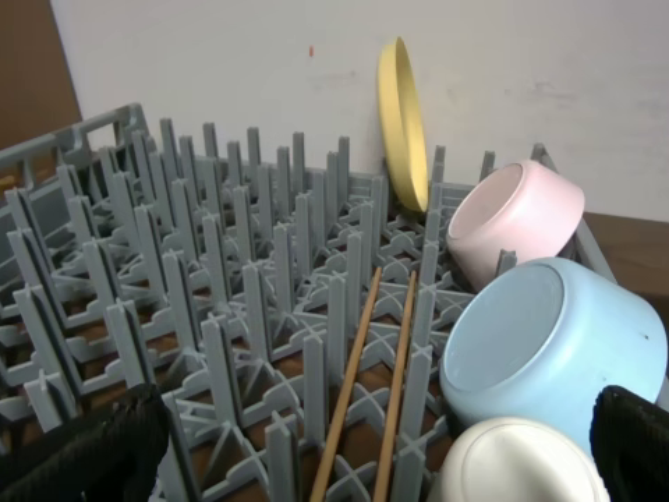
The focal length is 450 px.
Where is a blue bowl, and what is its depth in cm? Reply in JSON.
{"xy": [558, 335], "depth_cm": 20.2}
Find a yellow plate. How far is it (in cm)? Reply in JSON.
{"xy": [396, 92], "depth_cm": 41.3}
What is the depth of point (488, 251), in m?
0.339
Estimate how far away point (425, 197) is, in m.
0.496
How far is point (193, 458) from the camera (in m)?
0.258
